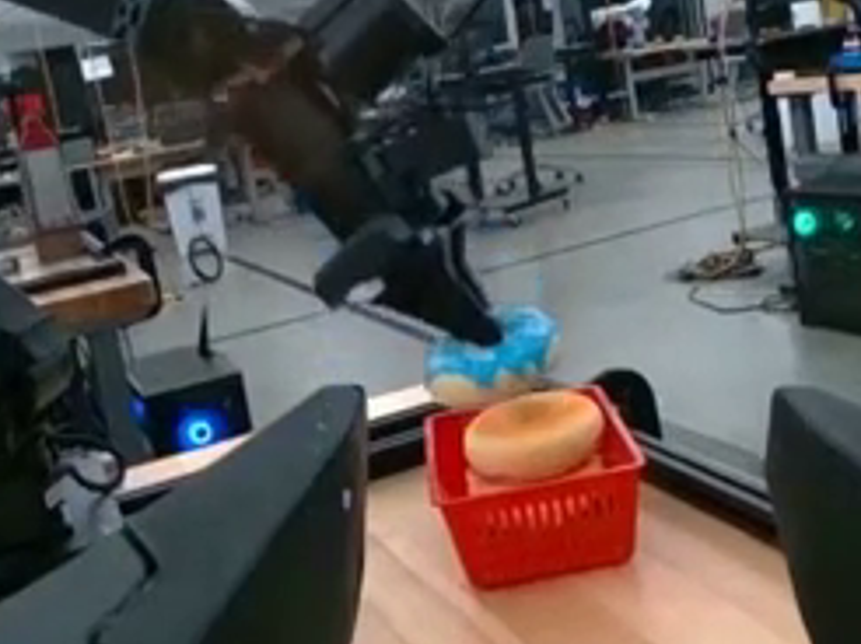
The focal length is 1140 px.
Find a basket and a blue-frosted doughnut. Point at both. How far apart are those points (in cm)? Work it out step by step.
Basket: at (530, 530), depth ≈ 58.9 cm
Blue-frosted doughnut: at (474, 372), depth ≈ 67.0 cm
Difference in the image plane ≈ 7.8 cm
Depth difference = 67.0 − 58.9 = 8.1 cm
Straight-line distance = √(difference in the image plane² + depth difference²) = √(7.8² + 8.1²) = 11.2 cm
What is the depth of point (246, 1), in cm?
67.1
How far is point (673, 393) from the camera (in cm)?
323.3
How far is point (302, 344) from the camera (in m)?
4.099
